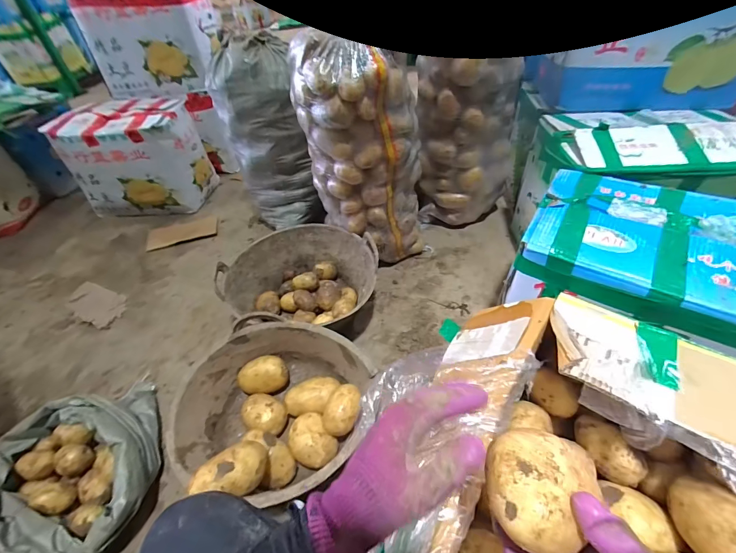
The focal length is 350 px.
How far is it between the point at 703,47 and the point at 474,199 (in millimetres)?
623

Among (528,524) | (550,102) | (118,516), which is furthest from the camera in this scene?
(550,102)

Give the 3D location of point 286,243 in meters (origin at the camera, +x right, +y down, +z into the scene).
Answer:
(-0.253, -0.101, 1.078)

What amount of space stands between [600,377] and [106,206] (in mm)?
1802

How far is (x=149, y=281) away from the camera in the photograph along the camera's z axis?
3.899 ft

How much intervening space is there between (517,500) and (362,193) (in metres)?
0.80

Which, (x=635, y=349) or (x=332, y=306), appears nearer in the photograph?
(x=635, y=349)

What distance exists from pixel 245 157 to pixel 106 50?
2.865 feet

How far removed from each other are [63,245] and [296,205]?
3.242 feet

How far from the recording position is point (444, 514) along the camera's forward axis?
33.2 cm

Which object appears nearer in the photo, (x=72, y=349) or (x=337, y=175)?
(x=337, y=175)

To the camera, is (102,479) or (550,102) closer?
(102,479)

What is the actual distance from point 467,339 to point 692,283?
334 mm

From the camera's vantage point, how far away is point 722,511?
0.37 meters

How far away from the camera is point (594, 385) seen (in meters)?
0.41

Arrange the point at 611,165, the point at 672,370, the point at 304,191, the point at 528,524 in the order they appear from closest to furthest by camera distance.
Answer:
the point at 528,524
the point at 672,370
the point at 611,165
the point at 304,191

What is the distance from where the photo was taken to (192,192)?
4.750 ft

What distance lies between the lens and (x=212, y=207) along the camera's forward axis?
149.0cm

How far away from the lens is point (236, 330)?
2.540 ft

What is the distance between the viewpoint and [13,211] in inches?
58.34

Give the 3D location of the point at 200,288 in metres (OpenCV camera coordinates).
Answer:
(-0.547, 0.040, 1.142)

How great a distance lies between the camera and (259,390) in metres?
0.77

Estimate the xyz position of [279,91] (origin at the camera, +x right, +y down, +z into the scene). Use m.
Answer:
(-0.250, -0.521, 0.984)
